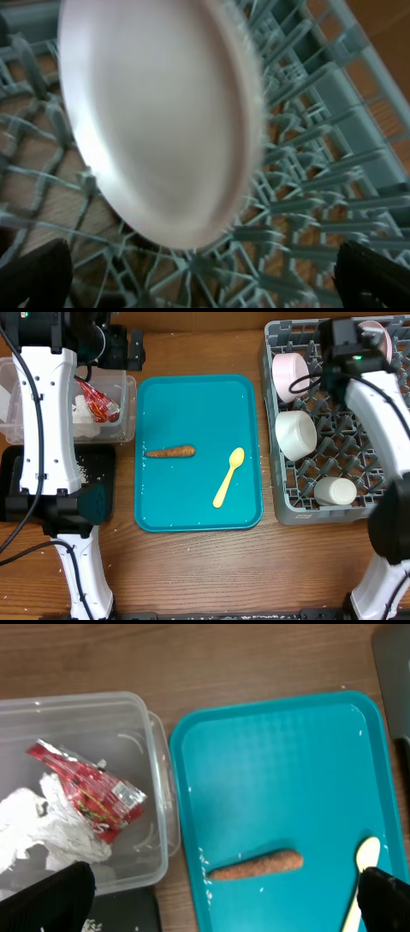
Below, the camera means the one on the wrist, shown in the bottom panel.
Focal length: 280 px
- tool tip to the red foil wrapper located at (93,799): 27.4 centimetres
